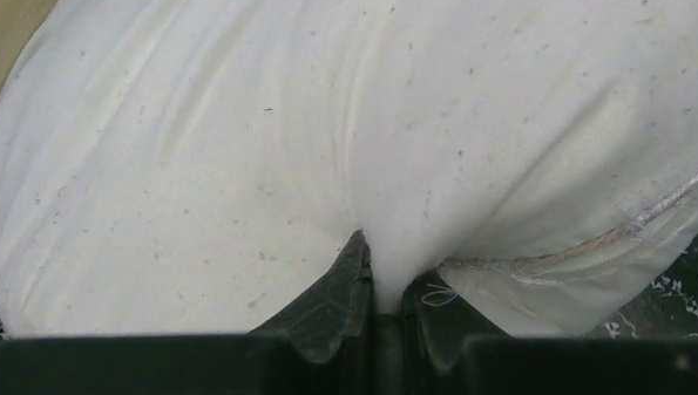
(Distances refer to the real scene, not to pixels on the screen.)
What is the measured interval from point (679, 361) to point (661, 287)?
16.10 inches

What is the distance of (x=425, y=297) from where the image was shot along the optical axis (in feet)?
0.319

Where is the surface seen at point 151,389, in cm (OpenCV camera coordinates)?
(-1.2, 1.2, 3.3)

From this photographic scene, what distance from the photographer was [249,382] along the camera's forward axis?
33mm

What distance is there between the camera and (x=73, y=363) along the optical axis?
1.36 inches

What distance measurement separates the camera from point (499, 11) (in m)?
0.159

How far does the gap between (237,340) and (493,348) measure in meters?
0.017

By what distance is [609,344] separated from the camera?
0.032m

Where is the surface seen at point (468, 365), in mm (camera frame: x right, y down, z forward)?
(8, 11, 34)

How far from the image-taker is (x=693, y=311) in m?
0.364

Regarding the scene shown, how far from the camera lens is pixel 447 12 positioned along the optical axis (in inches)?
6.36

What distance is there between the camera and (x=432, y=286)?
101 mm

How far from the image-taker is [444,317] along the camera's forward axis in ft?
0.284

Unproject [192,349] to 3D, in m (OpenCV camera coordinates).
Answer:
(-0.010, 0.010, 0.035)
